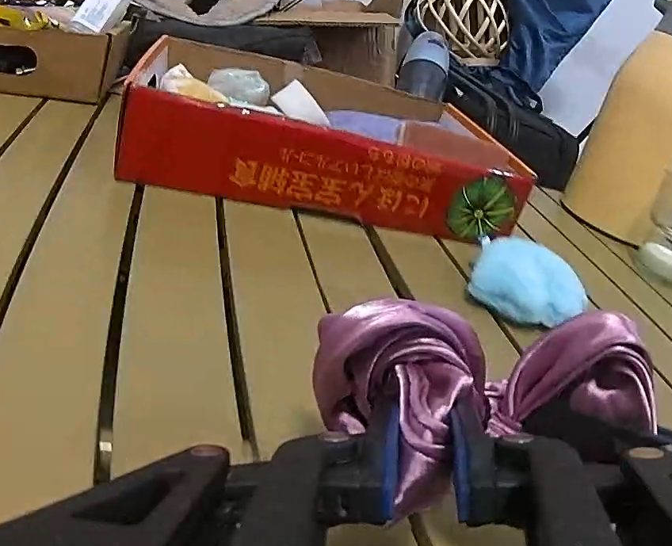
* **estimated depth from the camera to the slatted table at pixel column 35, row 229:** 13.0in
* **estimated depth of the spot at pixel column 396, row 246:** 17.6in
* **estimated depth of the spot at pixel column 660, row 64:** 22.2in
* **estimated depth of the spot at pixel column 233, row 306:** 12.8in
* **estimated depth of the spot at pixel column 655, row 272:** 21.8in
